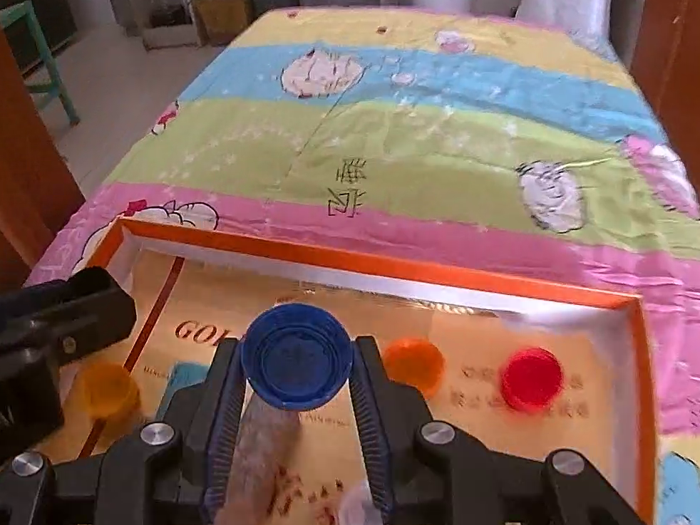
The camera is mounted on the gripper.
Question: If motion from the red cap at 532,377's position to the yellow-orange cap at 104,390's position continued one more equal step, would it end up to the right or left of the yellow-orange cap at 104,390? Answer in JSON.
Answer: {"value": "left"}

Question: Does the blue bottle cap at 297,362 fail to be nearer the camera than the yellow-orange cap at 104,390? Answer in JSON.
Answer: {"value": "no"}

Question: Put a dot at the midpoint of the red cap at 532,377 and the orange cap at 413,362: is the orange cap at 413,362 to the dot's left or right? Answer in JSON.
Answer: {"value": "left"}

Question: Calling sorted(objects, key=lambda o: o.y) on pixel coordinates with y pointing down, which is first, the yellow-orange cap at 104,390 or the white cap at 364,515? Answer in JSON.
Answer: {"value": "the yellow-orange cap"}

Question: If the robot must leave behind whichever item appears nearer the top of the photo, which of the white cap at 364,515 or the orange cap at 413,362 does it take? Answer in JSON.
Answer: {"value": "the white cap"}

